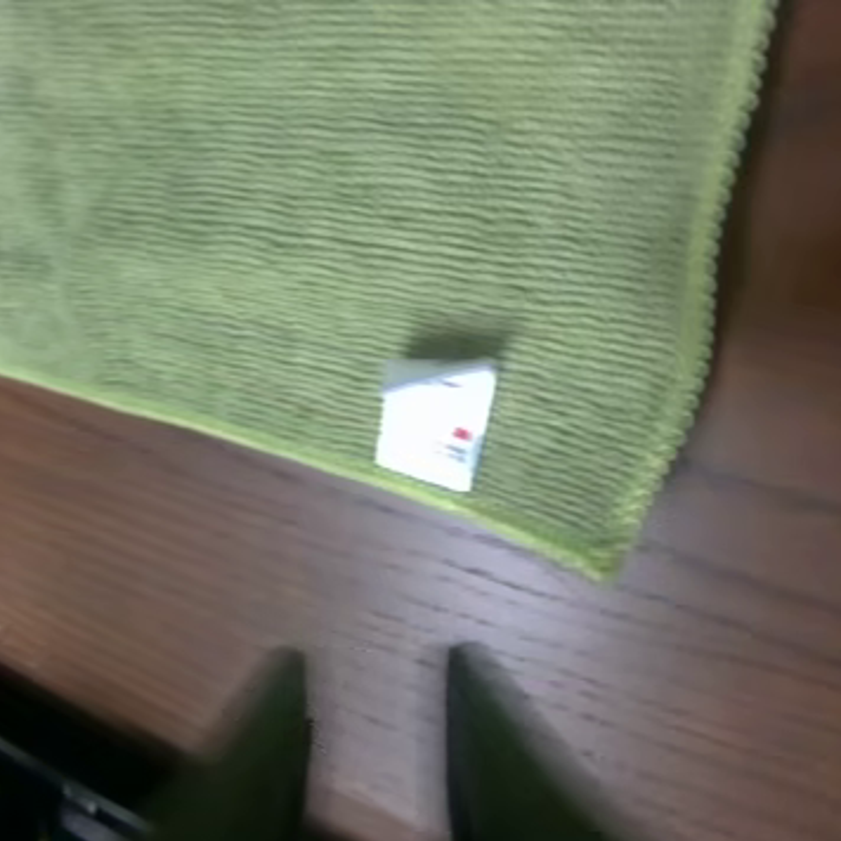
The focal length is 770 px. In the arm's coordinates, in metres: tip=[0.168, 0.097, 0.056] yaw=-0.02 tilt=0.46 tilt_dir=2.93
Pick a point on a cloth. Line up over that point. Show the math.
Cloth: at (175, 209)
Spot straight below the gripper: (522, 487)
Gap right in the image ≈ -0.083 m
Gap up in the image ≈ 0.052 m
Image right, in the arm's axes = (cos(yaw), sin(yaw)) = (cos(-0.02), sin(-0.02)) = (1.000, -0.020)
Image up, in the arm's axes = (-sin(yaw), cos(yaw)) = (0.020, 1.000)
Move = gap right × image right + gap up × image up = -0.083 × (1.000, -0.020) + 0.052 × (0.020, 1.000) = (-0.082, 0.054) m
Target = tip + move = (0.168, 0.097) + (-0.082, 0.054) = (0.086, 0.151) m
Length of the move = √((-0.082)² + 0.054²) = 0.098 m
Lined up to begin with (within 0.02 m)? 0.098 ≥ 0.02, so no
